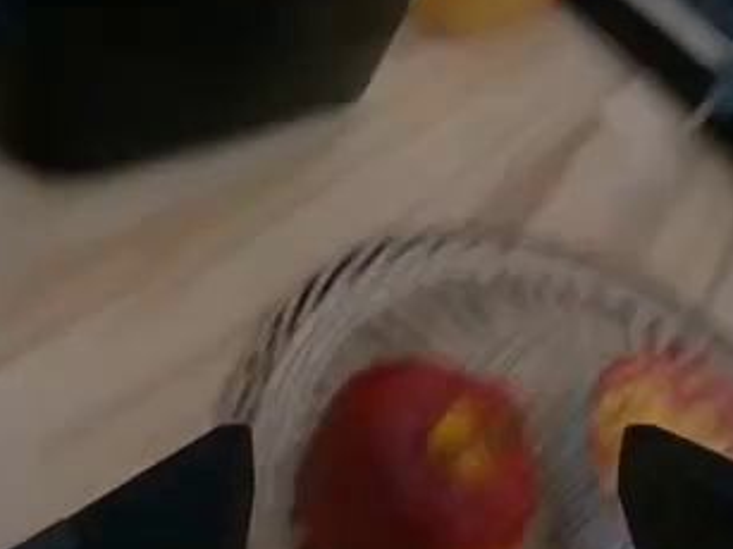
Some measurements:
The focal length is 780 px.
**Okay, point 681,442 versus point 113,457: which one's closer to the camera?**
point 681,442

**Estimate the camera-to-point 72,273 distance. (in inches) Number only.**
12.3

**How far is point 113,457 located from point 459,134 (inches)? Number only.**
12.4

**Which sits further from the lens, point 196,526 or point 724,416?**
point 724,416

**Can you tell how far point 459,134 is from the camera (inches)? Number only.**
19.9

